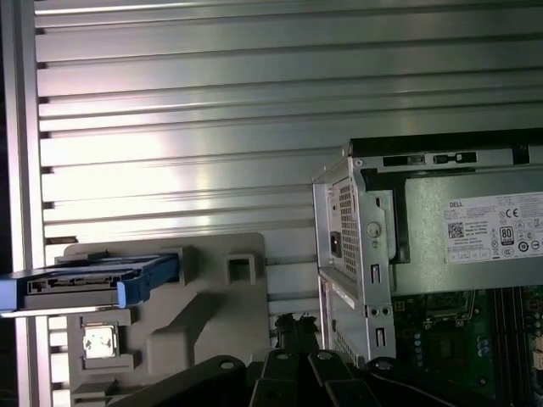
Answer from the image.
Is the disk seen at (81, 282) nearer than 0.3 m to the camera or not? Write 1 for yes and 0 for no. 1
Guess how far the grey holder seen at (212, 314) is from the lens. Around 0.363 m
How far off is pixel (529, 353) from the grey holder seen at (212, 314)? Around 0.339 m
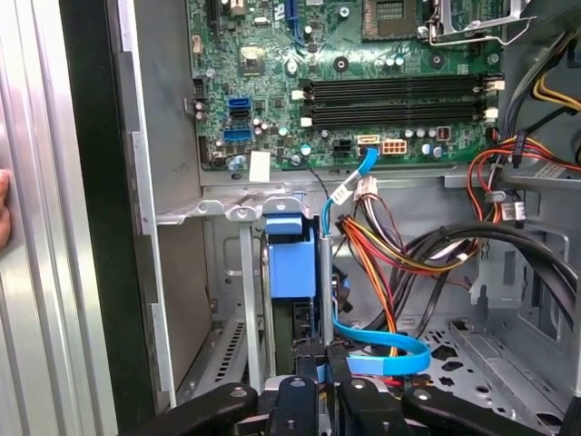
Is pixel (293, 207) nearer than 0.2 m to the camera or not? Write 1 for yes and 0 for no. 1
Guess how far pixel (56, 266) is from the lens. Around 0.344 m
How far off is the disk seen at (292, 263) from pixel (26, 201)? Around 0.302 m
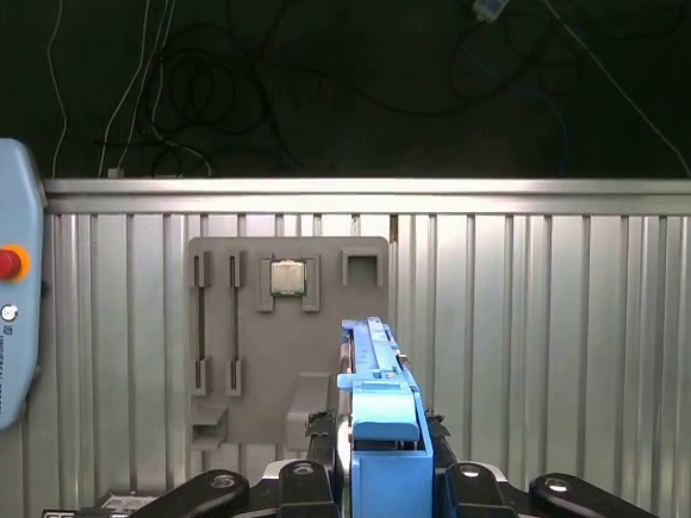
Is pixel (139, 490) nearer than 0.26 m to the camera or not? Write 1 for yes and 0 for no. 0
Guess how far the grey fixture plate seen at (290, 332) is from the lens. Around 0.487 m
How far off is pixel (154, 493) from the processor chip seen at (290, 278)? Around 0.280 m
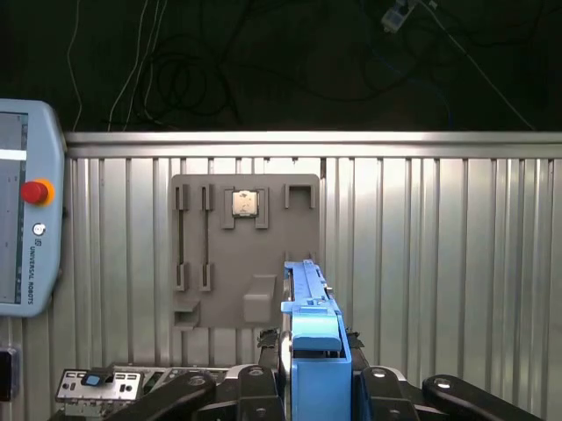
Is the ribbed table seen at (440, 262) nearer than 0.7 m to the camera or not? Write 1 for yes and 0 for no. 1
Guess how far pixel (38, 392) is from the lens. Around 0.510 m
How far off is pixel (67, 15) from the ribbed table seen at (440, 262)? Around 1.600 m
